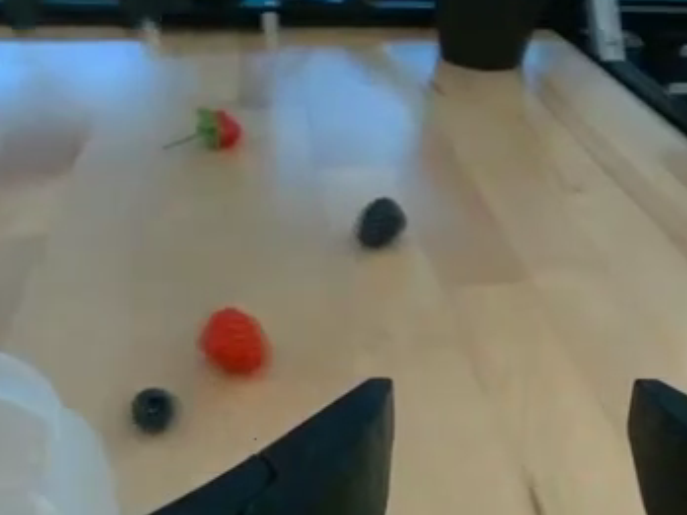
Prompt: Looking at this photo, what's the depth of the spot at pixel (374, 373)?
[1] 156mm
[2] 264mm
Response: 2

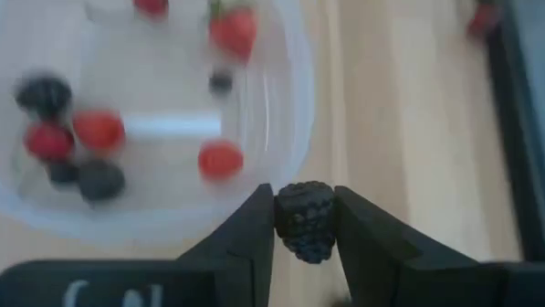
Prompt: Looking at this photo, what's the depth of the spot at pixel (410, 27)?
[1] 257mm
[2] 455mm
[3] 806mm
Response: 1

